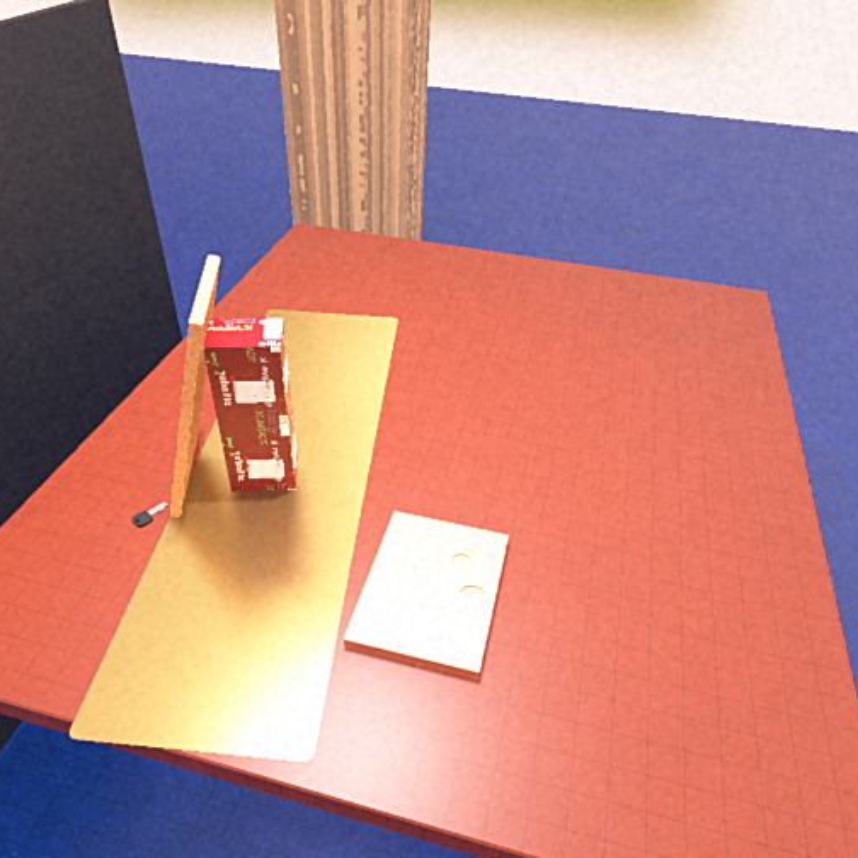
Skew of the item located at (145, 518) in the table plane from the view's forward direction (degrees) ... 38
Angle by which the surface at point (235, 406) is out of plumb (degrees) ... 0
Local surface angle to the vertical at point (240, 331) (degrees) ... 90
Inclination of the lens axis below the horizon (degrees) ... 39
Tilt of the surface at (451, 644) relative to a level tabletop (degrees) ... 0
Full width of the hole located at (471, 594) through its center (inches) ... 0.9
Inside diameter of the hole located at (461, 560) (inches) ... 0.8
